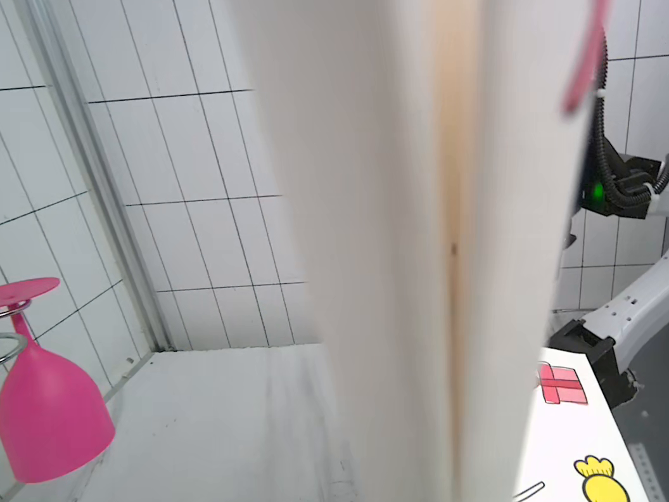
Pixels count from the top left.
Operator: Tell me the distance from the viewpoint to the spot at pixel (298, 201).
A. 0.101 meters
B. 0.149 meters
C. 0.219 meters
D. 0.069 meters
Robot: D
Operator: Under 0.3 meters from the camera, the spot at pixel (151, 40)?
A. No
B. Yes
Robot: A
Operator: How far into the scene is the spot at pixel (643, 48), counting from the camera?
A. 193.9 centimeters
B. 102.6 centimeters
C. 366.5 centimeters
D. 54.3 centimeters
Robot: D
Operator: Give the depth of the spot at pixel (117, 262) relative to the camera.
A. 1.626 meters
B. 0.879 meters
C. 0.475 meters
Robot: B
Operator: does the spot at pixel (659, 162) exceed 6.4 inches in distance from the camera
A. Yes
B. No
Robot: A
